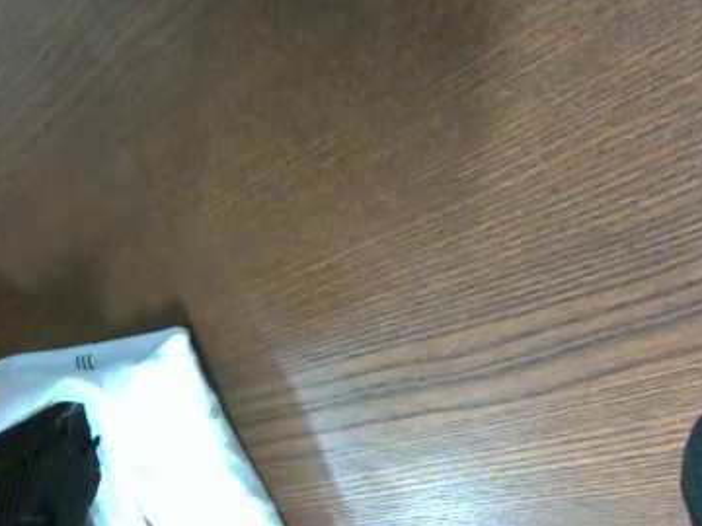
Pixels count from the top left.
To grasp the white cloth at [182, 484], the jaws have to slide left.
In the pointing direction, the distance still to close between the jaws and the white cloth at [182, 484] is 11.8 cm.
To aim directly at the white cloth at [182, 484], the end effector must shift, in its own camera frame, down.
